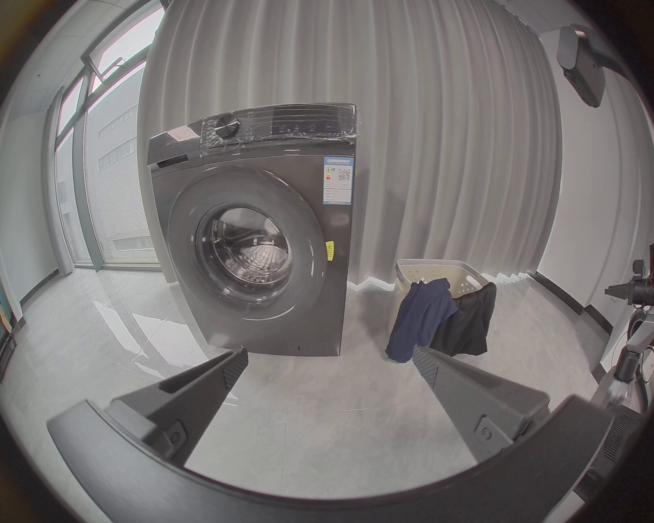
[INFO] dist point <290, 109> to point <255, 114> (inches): 3.1
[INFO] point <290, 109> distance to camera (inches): 12.2
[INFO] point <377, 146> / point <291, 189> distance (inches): 26.7
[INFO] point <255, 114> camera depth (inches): 12.2
